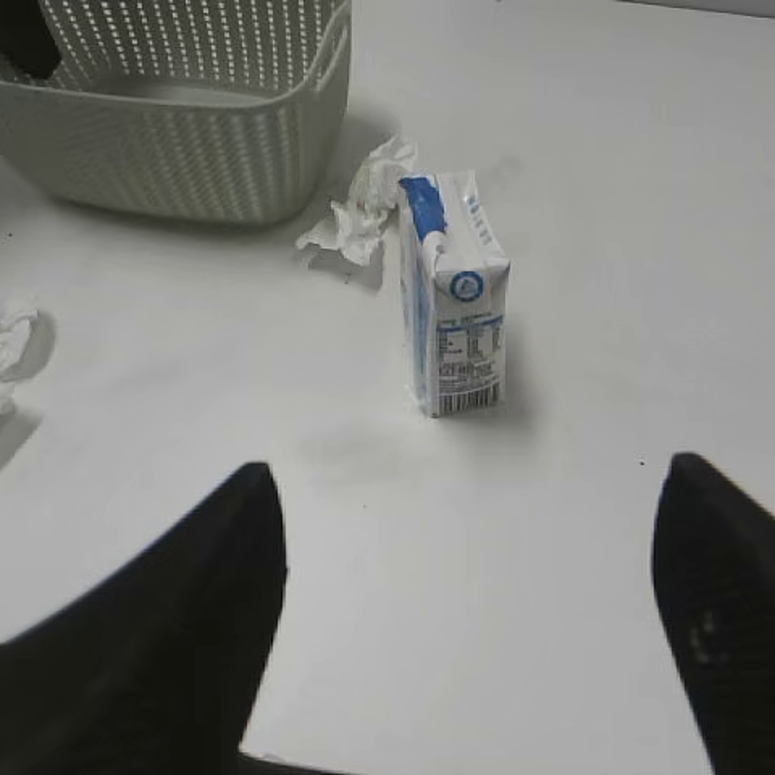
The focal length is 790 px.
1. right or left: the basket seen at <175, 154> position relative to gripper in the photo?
Left
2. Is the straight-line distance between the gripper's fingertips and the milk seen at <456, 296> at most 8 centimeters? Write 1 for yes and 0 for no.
0
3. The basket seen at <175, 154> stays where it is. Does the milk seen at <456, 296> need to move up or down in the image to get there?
Up
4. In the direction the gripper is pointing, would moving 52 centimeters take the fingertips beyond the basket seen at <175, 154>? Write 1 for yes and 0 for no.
1
